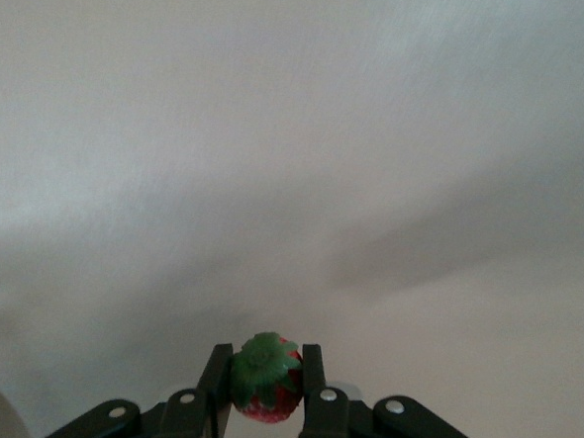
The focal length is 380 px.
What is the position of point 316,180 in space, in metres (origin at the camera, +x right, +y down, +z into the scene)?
(0.014, -0.022, 0.224)

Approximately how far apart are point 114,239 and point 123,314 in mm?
54

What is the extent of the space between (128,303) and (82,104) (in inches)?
5.10

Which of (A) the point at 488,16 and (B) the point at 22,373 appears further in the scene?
(B) the point at 22,373

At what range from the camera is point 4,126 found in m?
0.23

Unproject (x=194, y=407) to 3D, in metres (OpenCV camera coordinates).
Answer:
(-0.028, 0.055, 0.110)

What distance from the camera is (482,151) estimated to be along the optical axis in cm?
21.1

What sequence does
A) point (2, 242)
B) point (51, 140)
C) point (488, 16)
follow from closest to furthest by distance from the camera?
point (488, 16) → point (51, 140) → point (2, 242)

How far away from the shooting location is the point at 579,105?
0.655 feet

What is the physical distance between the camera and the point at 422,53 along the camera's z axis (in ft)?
0.66

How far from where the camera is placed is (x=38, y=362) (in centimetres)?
28.0

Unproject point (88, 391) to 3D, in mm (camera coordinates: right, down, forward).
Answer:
(-152, 129, 282)

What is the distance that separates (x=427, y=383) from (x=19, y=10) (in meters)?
0.33

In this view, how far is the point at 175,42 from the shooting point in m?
0.21

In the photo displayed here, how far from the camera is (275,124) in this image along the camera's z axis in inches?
8.59

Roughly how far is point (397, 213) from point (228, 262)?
0.11m

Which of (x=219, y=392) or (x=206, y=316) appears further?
(x=206, y=316)

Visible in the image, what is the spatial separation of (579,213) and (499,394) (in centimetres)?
12.6

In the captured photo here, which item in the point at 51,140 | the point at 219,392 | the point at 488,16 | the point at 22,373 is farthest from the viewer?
the point at 22,373

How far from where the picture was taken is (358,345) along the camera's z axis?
248 mm

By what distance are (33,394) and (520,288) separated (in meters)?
0.35

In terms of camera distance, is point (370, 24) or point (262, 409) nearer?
point (262, 409)

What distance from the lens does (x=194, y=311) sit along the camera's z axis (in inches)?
9.99
